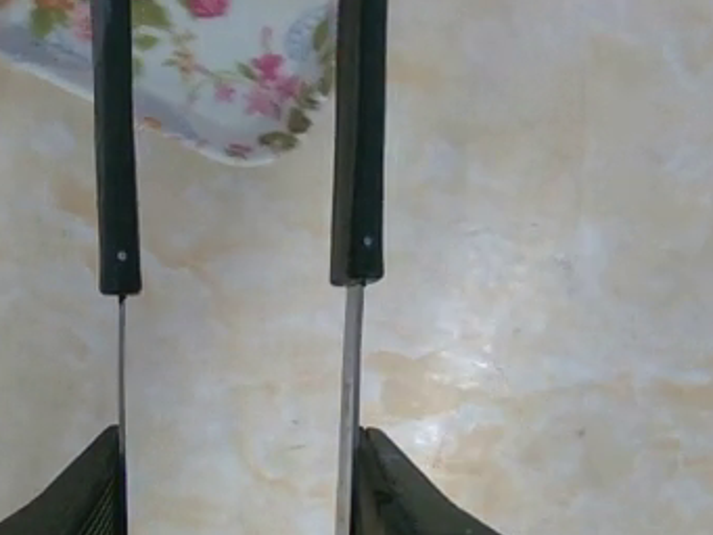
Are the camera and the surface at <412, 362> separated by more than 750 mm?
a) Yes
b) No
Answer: b) No
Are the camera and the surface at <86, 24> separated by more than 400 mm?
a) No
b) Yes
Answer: a) No
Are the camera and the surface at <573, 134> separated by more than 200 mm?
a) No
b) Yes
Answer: b) Yes
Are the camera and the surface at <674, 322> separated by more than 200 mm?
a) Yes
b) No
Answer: a) Yes
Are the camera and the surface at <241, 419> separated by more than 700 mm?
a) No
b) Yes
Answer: a) No
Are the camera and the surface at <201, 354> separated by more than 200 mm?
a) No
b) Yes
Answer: b) Yes
